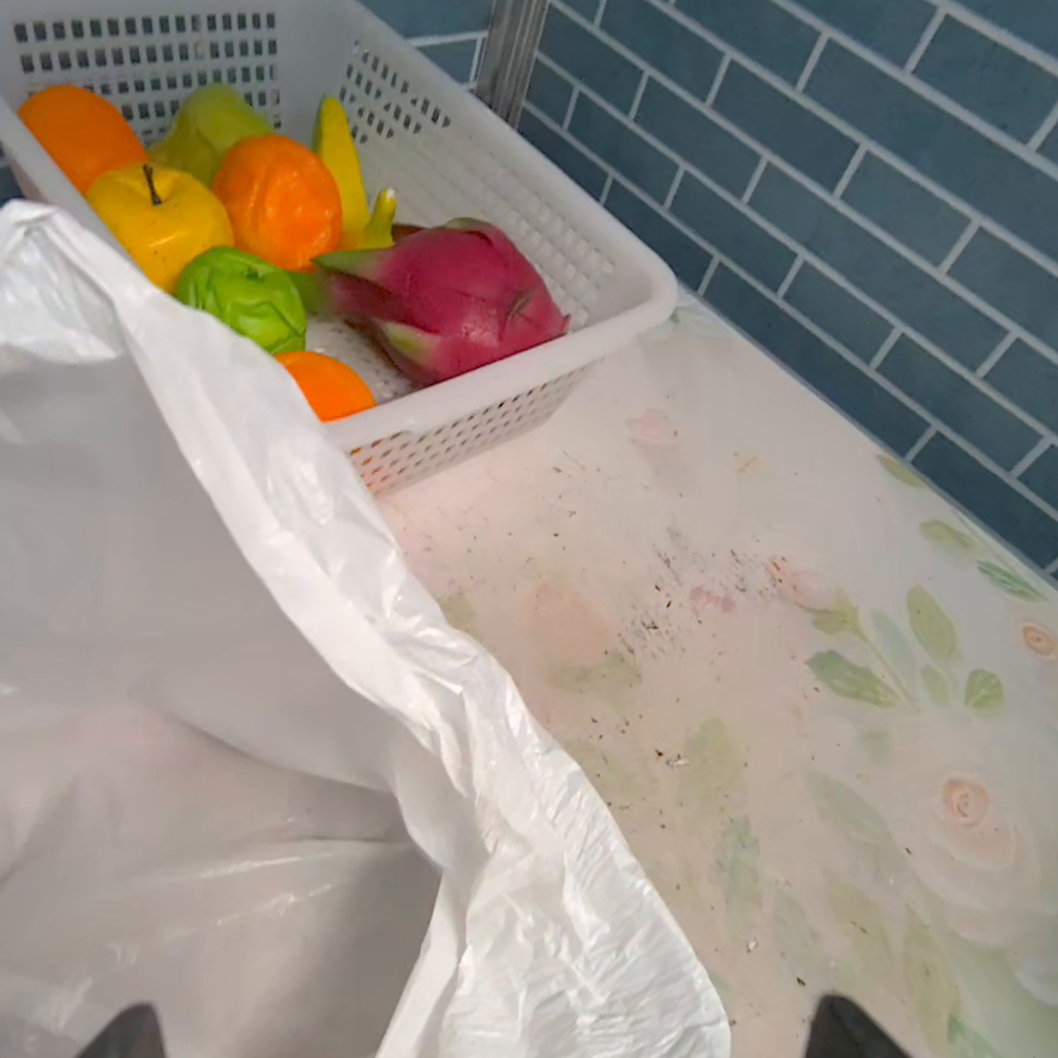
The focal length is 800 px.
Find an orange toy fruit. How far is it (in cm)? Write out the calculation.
Location: (80, 127)
Edges: (47, 88), (114, 169)
Apparent span = √((114 - 47)² + (169 - 88)²) = 105 px
Physical span ≈ 5.3 cm
Distance = focal length × physical span / apparent span = 800 × 5.3 / 105 = 40.4 cm
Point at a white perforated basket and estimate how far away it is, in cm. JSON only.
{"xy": [137, 42], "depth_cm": 48.4}
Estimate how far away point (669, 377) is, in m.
0.573
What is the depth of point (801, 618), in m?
0.467
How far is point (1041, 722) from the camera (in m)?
0.468
